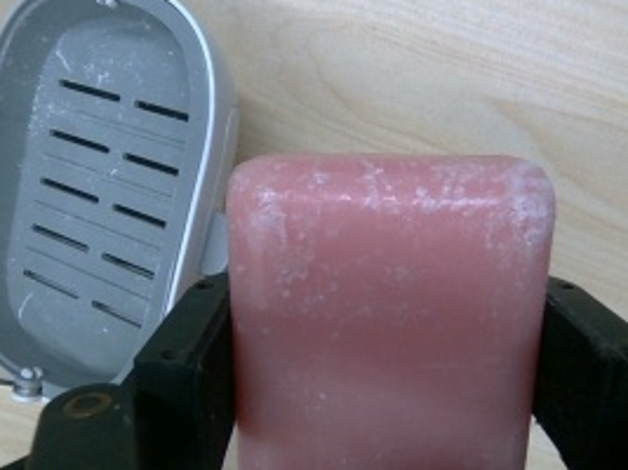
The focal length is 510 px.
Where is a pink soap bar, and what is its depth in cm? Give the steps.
Location: (389, 247)
Endpoints: (238, 357), (535, 357)
Span in the image = 535 − 238 = 297 px
Physical span ≈ 4.5 cm
Depth = focal length × physical span ÷ span in the image = 510 × 4.5 ÷ 297 = 7.7 cm
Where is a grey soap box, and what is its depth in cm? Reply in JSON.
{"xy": [59, 177], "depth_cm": 17.0}
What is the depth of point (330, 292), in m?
0.073
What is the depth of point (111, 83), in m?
0.160
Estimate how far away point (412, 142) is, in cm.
19.1
